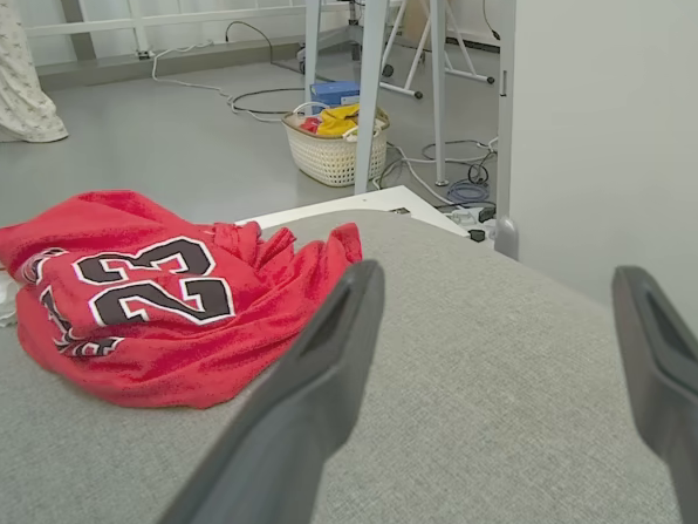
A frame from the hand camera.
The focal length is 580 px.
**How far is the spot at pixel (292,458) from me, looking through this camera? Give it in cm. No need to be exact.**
8cm

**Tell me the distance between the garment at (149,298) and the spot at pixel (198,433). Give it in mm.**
95mm

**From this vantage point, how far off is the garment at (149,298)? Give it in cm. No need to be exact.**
40cm

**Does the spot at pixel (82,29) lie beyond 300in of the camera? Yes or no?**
No

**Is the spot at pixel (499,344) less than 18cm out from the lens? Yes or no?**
No

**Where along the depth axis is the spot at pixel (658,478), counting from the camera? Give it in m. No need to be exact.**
0.27m

